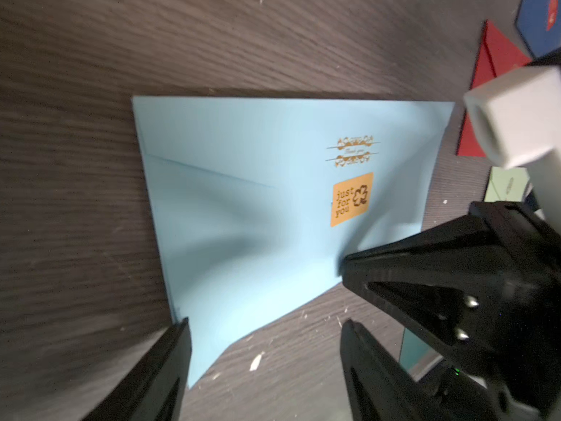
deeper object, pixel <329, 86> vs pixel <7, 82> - Pixel <329, 86>.
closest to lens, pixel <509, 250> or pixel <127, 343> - Pixel <127, 343>.
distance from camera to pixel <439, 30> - 6.8 in.
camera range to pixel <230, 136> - 3.7 in.
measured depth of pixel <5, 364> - 2.7 in.
